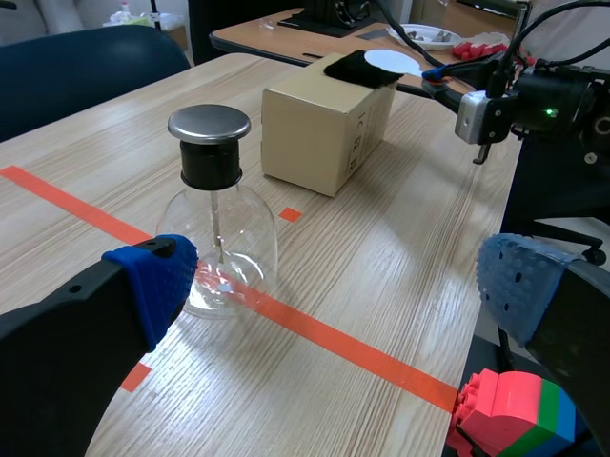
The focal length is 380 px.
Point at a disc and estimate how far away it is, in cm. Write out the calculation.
Position in the image: (393, 59)
Opposite edges: (364, 55), (420, 67)
Apparent size = √((420 − 364)² + (67 − 55)²) = 57 px
Real size ≈ 6.8 cm
Depth = focal length × real size / apparent size = 380 × 6.8 / 57 = 45.3 cm
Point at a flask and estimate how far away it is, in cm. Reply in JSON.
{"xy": [224, 251], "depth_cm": 26.4}
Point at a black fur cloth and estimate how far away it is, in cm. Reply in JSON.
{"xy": [357, 69], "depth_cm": 42.4}
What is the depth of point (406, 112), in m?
0.61
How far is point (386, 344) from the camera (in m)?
0.29
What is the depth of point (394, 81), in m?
0.45
